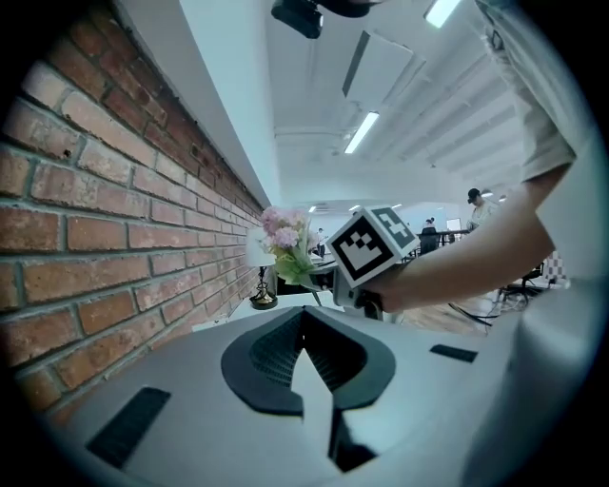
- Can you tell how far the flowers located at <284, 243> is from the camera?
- Roughly 0.24 meters.
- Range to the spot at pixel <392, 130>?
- Somewhere near 2.34 meters.
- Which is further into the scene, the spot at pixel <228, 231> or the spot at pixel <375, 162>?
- I'd go with the spot at pixel <375, 162>.
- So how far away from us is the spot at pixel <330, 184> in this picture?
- The depth is 3.43 meters.
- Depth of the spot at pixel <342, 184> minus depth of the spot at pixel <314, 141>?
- About 0.96 meters further away.
